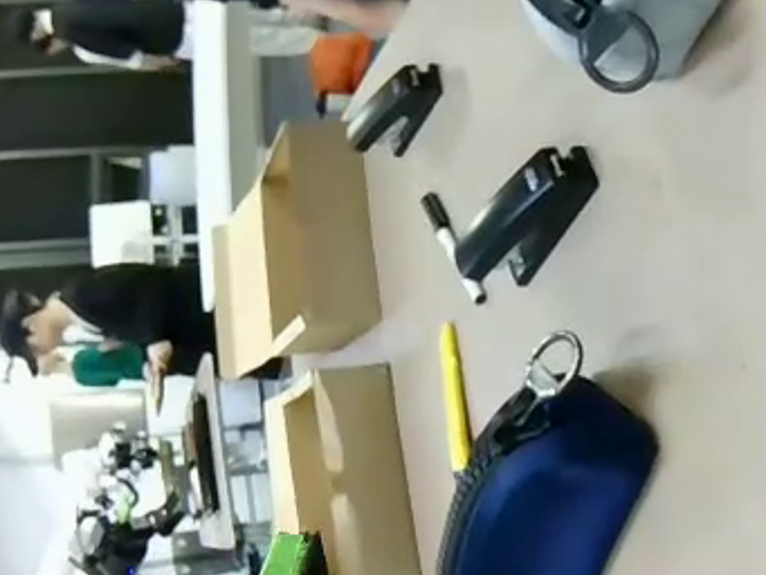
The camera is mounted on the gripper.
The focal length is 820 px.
| estimated width of the black stapler at 529,216 | 5.1 centimeters. |
| farther one between the black stapler at 529,216 and the box at 333,432 | The box. |
| range the black stapler at 529,216 to the box at 333,432 | 41.1 centimeters. |
